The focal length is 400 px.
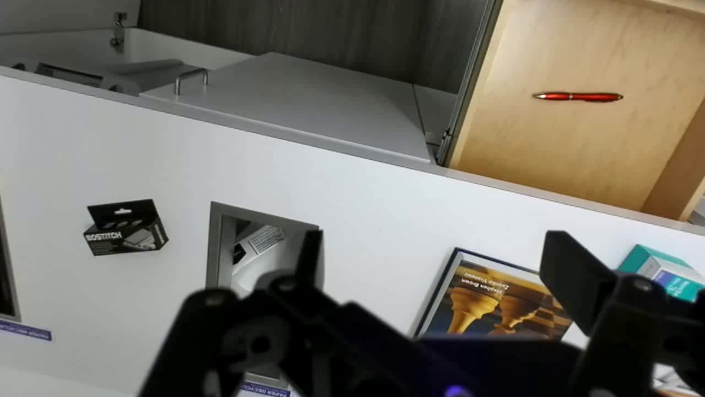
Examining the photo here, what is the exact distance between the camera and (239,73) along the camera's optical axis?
2.890 feet

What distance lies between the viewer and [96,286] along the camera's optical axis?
67.6cm

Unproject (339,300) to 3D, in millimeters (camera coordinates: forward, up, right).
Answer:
(651, -162, -26)

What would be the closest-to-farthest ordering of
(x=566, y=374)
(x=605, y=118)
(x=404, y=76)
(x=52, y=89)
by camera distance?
(x=566, y=374)
(x=52, y=89)
(x=605, y=118)
(x=404, y=76)

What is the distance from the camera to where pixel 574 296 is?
137 mm

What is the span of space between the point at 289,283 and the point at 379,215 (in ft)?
1.54

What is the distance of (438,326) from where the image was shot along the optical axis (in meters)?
0.65

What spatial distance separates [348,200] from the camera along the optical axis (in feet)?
1.88

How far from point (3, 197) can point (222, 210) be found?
1.110 ft

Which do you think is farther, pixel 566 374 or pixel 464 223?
pixel 464 223

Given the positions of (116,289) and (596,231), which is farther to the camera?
(116,289)

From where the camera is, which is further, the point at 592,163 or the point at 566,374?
the point at 592,163

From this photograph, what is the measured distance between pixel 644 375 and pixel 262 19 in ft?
4.68

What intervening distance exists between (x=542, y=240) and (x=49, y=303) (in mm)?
812

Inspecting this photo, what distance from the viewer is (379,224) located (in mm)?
587

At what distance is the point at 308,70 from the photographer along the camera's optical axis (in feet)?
3.58

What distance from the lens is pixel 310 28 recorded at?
4.297 feet

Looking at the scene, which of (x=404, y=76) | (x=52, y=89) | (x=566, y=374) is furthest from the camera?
(x=404, y=76)

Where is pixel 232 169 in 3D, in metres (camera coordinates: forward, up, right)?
(0.567, 0.043, -0.173)

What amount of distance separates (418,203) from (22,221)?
609mm

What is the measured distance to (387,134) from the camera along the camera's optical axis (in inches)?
26.97

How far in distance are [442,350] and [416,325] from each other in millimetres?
601

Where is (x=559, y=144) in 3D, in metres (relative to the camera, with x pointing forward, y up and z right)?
(0.670, 0.092, 0.337)
